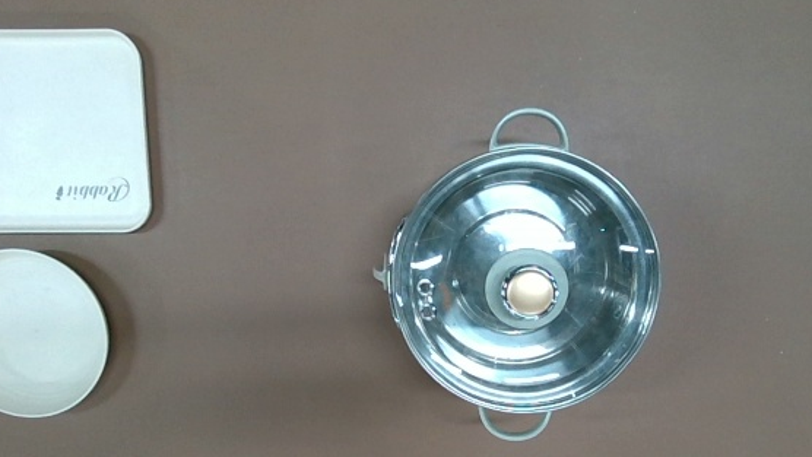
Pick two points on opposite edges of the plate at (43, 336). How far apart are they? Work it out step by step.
Actual size ≈ 19.3 cm
Edges: (42, 254), (42, 416)
Apparent size = 416 - 254 = 162 px
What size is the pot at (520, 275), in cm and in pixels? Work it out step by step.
Actual size ≈ 24.2 cm
Edges: (429, 374), (621, 186)
Apparent size = √((621 - 429)² + (374 - 186)²) = 269 px
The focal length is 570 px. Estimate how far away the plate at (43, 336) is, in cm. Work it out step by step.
Depth = focal length × actual size / apparent size = 570 × 19.3 / 162 = 67.9 cm
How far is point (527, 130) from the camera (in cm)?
61.5
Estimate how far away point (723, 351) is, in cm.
64.3
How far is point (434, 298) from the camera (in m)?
0.550
